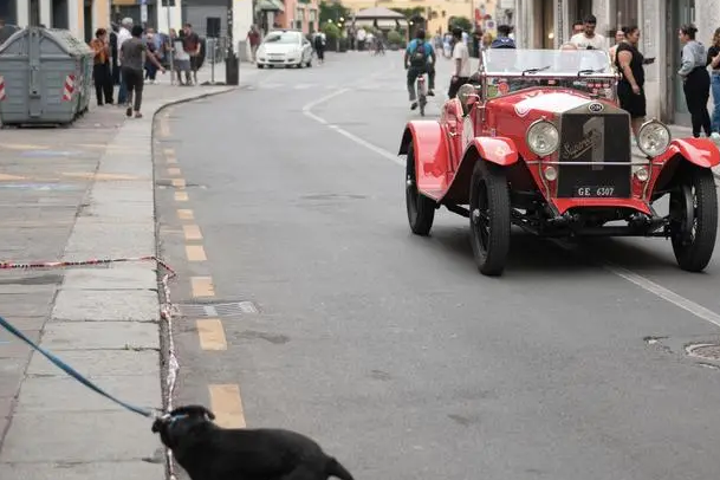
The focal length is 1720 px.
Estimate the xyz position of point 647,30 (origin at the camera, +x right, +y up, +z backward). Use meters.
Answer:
(5.20, 3.80, -31.04)

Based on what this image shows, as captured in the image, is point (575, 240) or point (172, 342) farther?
point (575, 240)

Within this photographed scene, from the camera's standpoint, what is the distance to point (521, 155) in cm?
1219

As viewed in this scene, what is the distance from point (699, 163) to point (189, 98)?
30803 millimetres

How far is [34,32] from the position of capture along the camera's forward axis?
28.9 meters

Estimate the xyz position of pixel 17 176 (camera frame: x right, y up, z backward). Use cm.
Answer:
(-387, 71, -1951)

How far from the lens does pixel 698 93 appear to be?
2516cm

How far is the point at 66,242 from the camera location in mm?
13282

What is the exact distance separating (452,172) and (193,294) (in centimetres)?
316

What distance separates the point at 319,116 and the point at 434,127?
20032 mm

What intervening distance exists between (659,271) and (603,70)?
7.77ft

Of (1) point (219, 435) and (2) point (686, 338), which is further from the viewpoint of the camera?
(2) point (686, 338)

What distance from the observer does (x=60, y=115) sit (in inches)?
1136

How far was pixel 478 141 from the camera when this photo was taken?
40.3 feet

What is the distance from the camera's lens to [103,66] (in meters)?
37.6

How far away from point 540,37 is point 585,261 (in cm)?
2861

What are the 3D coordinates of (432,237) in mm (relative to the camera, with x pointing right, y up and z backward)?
(600, 25, -14279)

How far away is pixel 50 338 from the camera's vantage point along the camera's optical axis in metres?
9.09

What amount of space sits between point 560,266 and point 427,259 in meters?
1.04

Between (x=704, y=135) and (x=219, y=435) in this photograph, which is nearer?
(x=219, y=435)

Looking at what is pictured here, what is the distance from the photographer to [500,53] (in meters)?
13.9

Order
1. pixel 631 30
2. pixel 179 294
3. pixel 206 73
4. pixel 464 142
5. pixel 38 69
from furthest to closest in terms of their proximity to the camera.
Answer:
pixel 206 73 > pixel 38 69 > pixel 631 30 > pixel 464 142 > pixel 179 294

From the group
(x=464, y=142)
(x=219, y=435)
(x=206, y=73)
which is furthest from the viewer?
(x=206, y=73)
